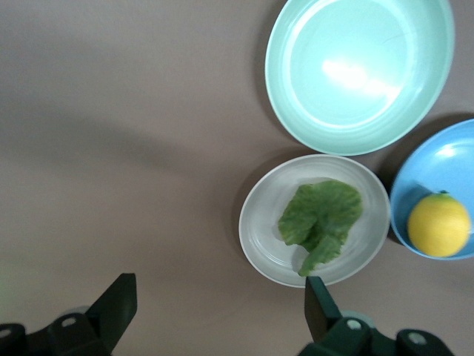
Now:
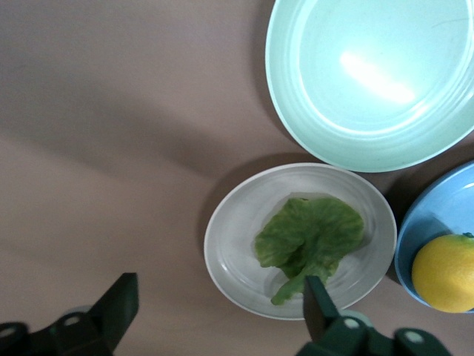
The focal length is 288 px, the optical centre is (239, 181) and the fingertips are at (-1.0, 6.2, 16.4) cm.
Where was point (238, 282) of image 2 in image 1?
[270, 261]
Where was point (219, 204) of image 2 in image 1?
[246, 198]
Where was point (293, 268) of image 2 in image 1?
[312, 243]
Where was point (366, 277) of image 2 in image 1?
[372, 241]
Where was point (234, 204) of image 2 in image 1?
[257, 197]
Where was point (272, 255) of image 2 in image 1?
[293, 234]
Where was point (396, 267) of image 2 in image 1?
[394, 229]
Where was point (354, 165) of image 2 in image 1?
[344, 151]
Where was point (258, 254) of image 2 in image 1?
[282, 235]
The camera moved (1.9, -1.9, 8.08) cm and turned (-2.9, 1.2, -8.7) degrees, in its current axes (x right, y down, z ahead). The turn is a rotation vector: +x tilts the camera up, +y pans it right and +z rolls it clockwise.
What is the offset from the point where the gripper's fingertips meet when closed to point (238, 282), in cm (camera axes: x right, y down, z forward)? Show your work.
In image 1: (270, 261)
Lens distortion: small
With the camera's turn undone = (270, 261) rotated by (2.9, -1.2, 8.7) degrees = (252, 249)
Disparity in y = 249 - 282 = -33 px
Pixels from centre = 249 - 181 = 68 px
Depth = (focal length * move down - pixels from centre * move ahead) / disparity = (288 * (-1.9) - 68 * 8.08) / (-33) = (-547.2 - 549.44) / (-33) = -1096.64 / (-33) = 33.2 cm
Right of the camera = (x - centre x) * depth / focal length = (238 - 239) * 33.2 / 288 = -0.1 cm
Down from the camera = (y - centre y) * depth / focal length = (282 - 181) * 33.2 / 288 = 11.6 cm
Offset = (right, down, depth) - fingertips = (-0.1, 11.6, 33.2) - (-1.0, 6.2, 16.4) = (0.9, 5.4, 16.8) cm
Would closing now pinch that exact spot? no
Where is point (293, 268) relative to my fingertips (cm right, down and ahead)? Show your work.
In image 1: (312, 243)
Lens distortion: small
With the camera's turn undone = (312, 243) rotated by (2.9, -1.2, 8.7) degrees = (296, 237)
Disparity in y = 237 - 268 = -31 px
Pixels from centre = 237 - 181 = 56 px
Depth = (focal length * move down - pixels from centre * move ahead) / disparity = (288 * (-1.9) - 56 * 8.08) / (-31) = (-547.2 - 452.48) / (-31) = -999.68 / (-31) = 32.2 cm
Right of the camera = (x - centre x) * depth / focal length = (293 - 239) * 32.2 / 288 = 6.0 cm
Down from the camera = (y - centre y) * depth / focal length = (268 - 181) * 32.2 / 288 = 9.7 cm
Offset = (right, down, depth) - fingertips = (6.0, 9.7, 32.2) - (-1.0, 6.2, 16.4) = (7.0, 3.5, 15.8) cm
Would closing now pinch that exact spot? no
